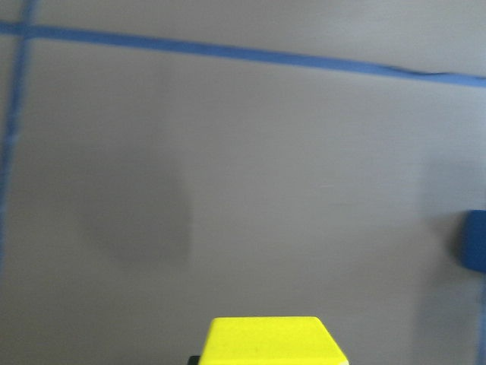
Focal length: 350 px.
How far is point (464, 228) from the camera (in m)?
0.298
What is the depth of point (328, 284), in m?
0.284
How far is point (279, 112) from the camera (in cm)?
28.1
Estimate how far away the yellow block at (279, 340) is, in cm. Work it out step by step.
Real span: about 4.8 cm
Edges: (206, 340), (334, 340)
Span in pixels = 334 - 206 = 128 px
Depth = focal length * real span / span in pixels = 350 * 4.8 / 128 = 13.1 cm
